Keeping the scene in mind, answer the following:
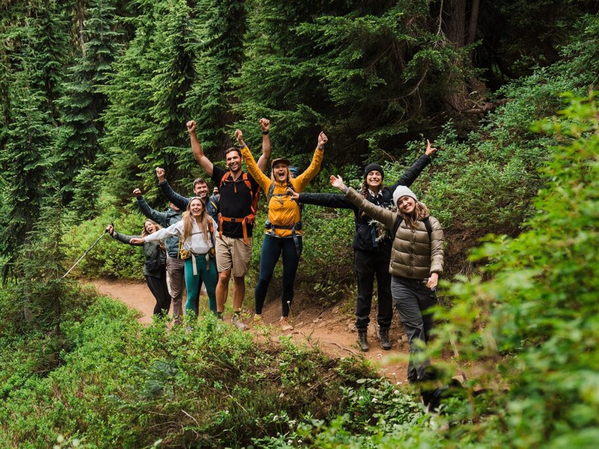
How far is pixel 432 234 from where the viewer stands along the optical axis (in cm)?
548

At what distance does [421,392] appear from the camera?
4690 millimetres

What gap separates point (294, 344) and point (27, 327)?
27.7 feet

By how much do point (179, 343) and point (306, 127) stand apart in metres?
5.53

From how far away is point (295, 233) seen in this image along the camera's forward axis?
283 inches

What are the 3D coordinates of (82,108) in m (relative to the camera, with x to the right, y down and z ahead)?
(-10.23, -5.49, 24.22)

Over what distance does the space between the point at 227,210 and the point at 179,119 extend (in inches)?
351

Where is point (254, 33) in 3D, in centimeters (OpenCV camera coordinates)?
(-110, -460, 1244)

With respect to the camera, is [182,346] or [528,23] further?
[528,23]

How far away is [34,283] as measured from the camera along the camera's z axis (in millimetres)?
10799

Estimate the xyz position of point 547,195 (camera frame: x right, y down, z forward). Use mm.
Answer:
(1544, -180, 3228)

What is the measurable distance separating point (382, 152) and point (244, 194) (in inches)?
140

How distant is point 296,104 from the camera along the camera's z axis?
10219 mm

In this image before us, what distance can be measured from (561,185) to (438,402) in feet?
7.38

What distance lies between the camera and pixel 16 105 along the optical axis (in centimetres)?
1836

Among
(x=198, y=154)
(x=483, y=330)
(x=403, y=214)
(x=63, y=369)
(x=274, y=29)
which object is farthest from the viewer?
(x=274, y=29)

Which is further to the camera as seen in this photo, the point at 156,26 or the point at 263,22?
the point at 156,26

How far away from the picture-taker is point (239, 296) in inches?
308

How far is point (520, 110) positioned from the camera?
30.5ft

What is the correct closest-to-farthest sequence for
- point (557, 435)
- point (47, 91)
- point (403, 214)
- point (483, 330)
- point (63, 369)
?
point (557, 435) → point (483, 330) → point (403, 214) → point (63, 369) → point (47, 91)

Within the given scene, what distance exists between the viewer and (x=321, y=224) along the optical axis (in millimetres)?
9661

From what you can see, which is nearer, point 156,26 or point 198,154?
point 198,154

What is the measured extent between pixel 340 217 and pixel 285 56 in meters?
3.92
